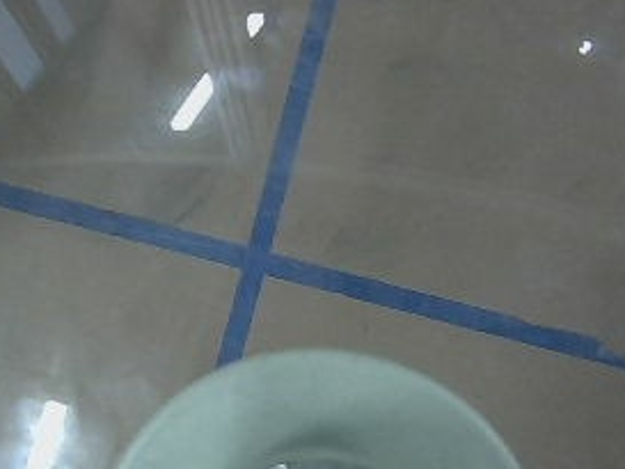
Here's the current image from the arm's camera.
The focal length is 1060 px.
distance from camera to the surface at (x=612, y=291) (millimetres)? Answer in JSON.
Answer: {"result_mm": 445}
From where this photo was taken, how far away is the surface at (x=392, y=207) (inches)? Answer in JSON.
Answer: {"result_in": 16.0}
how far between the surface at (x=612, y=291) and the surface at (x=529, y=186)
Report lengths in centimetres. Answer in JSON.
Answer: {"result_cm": 9.0}
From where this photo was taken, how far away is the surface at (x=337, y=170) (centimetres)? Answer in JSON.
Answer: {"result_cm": 38.8}
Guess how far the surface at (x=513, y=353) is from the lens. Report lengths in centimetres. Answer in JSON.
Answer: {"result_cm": 45.9}
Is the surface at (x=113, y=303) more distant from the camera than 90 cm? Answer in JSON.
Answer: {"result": false}
